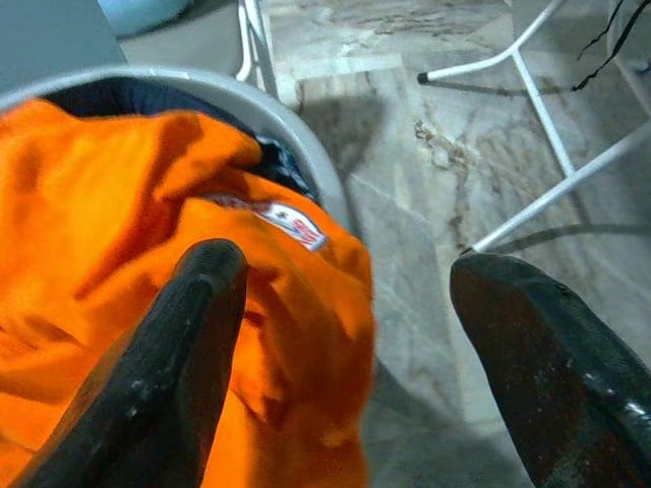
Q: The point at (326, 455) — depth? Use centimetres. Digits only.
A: 13.3
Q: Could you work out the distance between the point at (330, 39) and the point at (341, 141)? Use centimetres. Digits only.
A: 40.9
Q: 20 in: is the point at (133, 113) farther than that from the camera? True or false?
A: false
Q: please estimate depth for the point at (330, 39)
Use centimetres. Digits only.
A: 123.3
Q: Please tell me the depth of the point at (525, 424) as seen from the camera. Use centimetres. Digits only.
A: 7.4
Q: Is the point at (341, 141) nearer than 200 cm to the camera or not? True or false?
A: true
